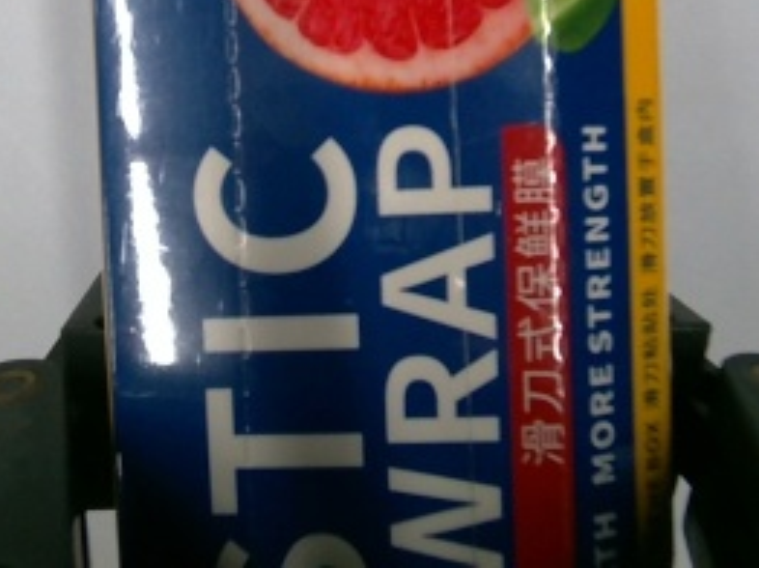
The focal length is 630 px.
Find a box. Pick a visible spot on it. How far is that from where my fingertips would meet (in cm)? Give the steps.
Where the fingertips would meet: at (347, 256), depth ≈ 11.2 cm
Box: at (380, 233), depth ≈ 6.8 cm
Ahead = object depth − fingertip depth = 6.8 − 11.2 = -4.4 cm
Right of the fingertips ≈ 0.0 cm
Down from the fingertips ≈ -0.5 cm
Total distance = √(ahead² + right² + down²) = √((-4.4)² + 0.0² + (-0.5)²) = 4.4 cm
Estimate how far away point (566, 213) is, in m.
0.067
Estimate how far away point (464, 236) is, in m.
0.067
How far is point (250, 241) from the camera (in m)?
0.068
